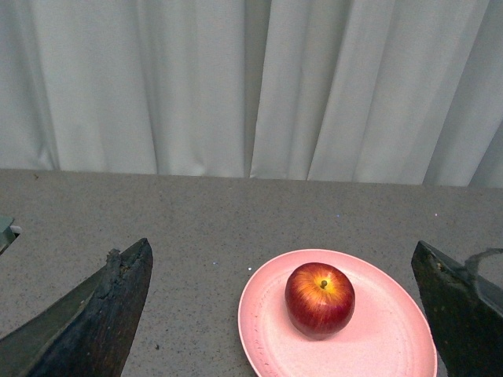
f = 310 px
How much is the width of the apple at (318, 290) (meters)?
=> 0.080
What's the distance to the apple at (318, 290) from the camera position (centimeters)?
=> 34.6
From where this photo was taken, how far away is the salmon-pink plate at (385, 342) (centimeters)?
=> 36.9
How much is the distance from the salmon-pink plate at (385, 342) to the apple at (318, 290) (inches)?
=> 4.4
